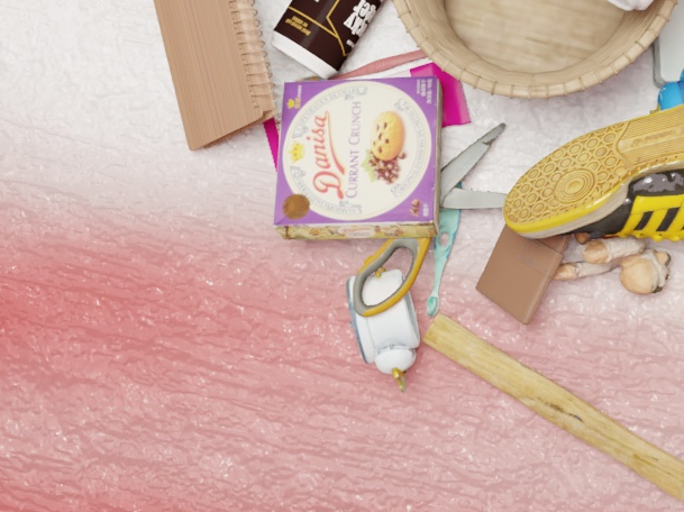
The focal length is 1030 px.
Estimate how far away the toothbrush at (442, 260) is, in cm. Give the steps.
Opposite edges: (451, 208), (430, 316)
Real size parallel to the image plane ~ 10.4 cm
Apparent size = sqrt((451 - 430)**2 + (316 - 208)**2) = 110 px
Distance = focal length * real size / apparent size = 1030 * 10.4 / 110 = 97.4 cm
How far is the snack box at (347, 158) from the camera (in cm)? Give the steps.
Opposite edges: (275, 158), (439, 158)
Real size parallel to the image plane ~ 14.8 cm
Apparent size = 439 - 275 = 164 px
Distance = focal length * real size / apparent size = 1030 * 14.8 / 164 = 93.0 cm
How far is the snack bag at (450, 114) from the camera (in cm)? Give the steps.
Opposite edges: (262, 123), (462, 87)
Real size parallel to the image plane ~ 19.5 cm
Apparent size = sqrt((462 - 262)**2 + (123 - 87)**2) = 203 px
Distance = focal length * real size / apparent size = 1030 * 19.5 / 203 = 98.9 cm
